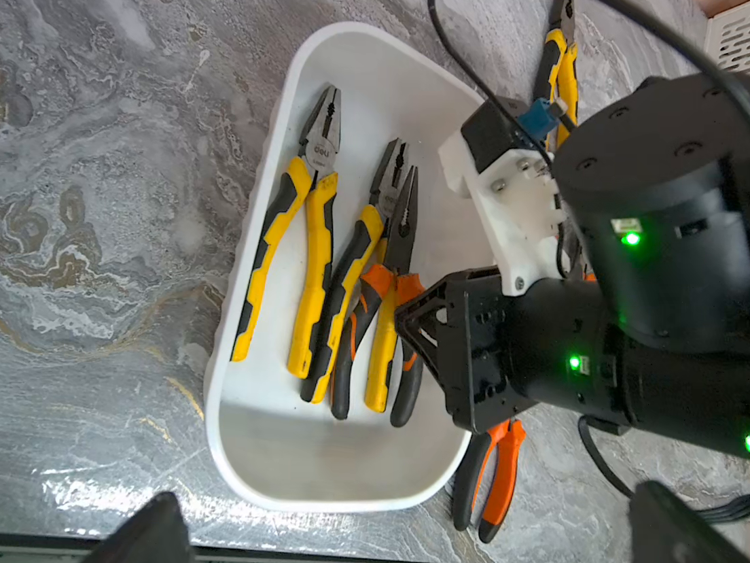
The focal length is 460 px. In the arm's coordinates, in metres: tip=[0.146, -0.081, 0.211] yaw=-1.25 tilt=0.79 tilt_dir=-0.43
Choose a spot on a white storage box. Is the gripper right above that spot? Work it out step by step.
White storage box: at (295, 460)
Spot straight below the gripper: (205, 364)
Error right in the image ≈ 0.045 m
Error up in the image ≈ -0.052 m
Image right, in the arm's axes = (cos(yaw), sin(yaw)) = (cos(-1.25), sin(-1.25)) = (0.315, -0.949)
Image up, in the arm's axes = (-sin(yaw), cos(yaw)) = (0.949, 0.315)
Move = error right × image right + error up × image up = 0.045 × (0.315, -0.949) + (-0.052) × (0.949, 0.315) = (-0.035, -0.059) m
Goal = tip + move = (0.146, -0.081) + (-0.035, -0.059) = (0.111, -0.140) m
Length of the move = √((-0.035)² + (-0.059)²) = 0.069 m
Lined up (within 0.02 m)? 0.069 ≥ 0.02, so no
